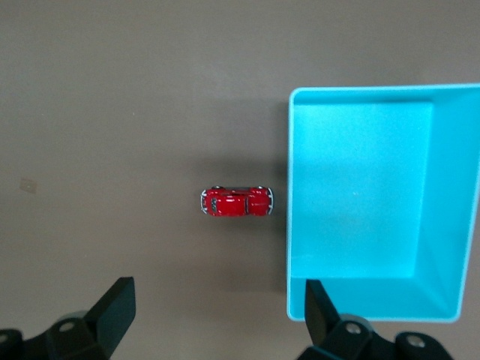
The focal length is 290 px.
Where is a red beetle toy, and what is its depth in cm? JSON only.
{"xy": [236, 202], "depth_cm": 44.3}
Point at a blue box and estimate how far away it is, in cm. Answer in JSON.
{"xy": [352, 195], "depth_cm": 47.1}
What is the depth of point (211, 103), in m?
0.451
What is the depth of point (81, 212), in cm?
49.4
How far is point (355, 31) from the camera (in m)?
0.423
